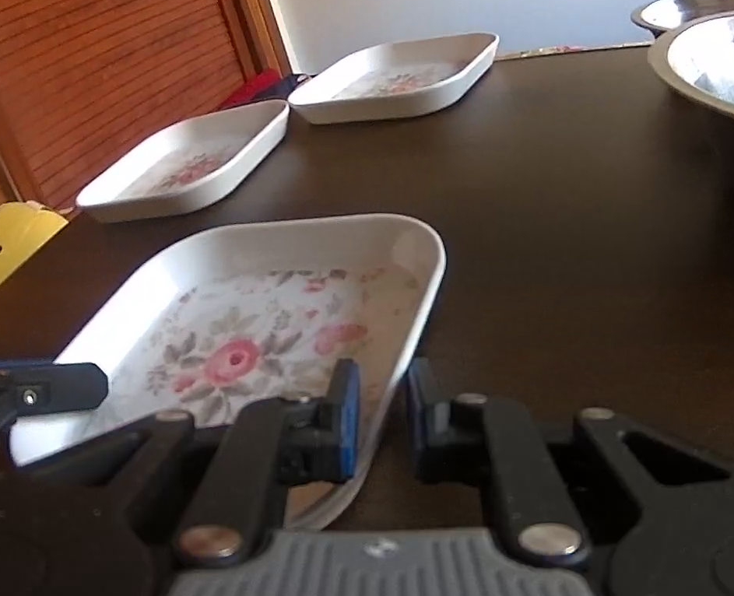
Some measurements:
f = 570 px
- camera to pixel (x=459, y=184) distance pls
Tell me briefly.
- The range from the camera to pixel (x=459, y=184) is 28.6 centimeters.
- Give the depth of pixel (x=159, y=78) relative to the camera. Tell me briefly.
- Measured from the camera, pixel (x=159, y=78) is 110.5 centimeters away.
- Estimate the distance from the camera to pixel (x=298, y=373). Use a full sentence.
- From where the picture was taken, pixel (x=298, y=373) is about 18.0 centimeters away.
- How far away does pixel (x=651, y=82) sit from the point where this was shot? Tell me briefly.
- From the lens, pixel (x=651, y=82) is about 33.0 centimeters away.
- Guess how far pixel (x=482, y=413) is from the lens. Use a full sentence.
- From the look of it, pixel (x=482, y=413) is 9.8 centimeters from the camera.
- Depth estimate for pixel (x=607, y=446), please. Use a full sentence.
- In this image, the depth of pixel (x=607, y=446) is roughly 7.9 centimeters.
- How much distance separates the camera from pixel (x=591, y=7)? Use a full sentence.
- In this image, the depth of pixel (x=591, y=7) is roughly 179.4 centimeters.
